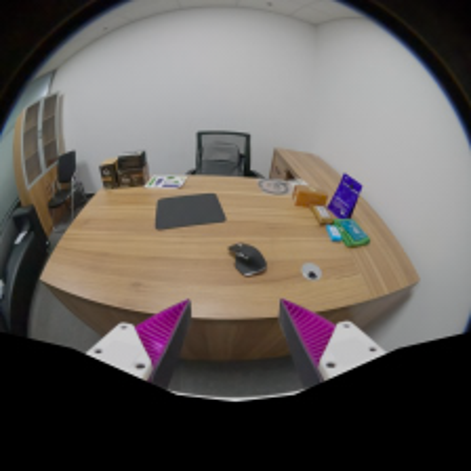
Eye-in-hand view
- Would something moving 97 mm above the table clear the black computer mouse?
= Yes.
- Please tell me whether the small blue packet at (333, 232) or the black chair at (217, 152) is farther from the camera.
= black chair
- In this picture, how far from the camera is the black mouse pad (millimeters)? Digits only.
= 683
